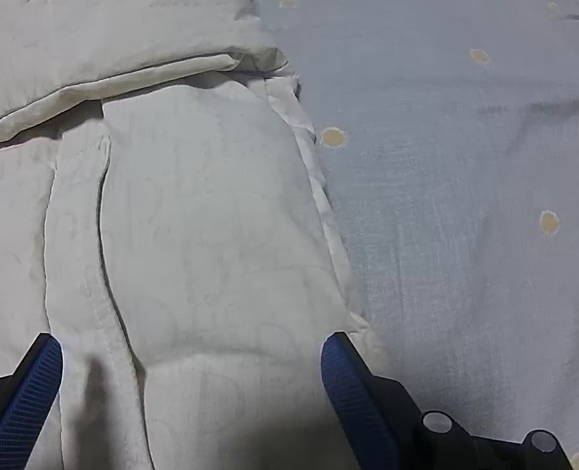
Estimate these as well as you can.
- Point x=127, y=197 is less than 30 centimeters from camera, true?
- Yes
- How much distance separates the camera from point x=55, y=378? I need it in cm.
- 9.5 centimeters
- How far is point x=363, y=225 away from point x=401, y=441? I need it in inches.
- 4.0 inches
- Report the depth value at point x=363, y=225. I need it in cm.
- 16.7 centimeters
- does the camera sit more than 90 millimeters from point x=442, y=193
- Yes
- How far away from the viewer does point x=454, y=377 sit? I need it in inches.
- 5.5 inches
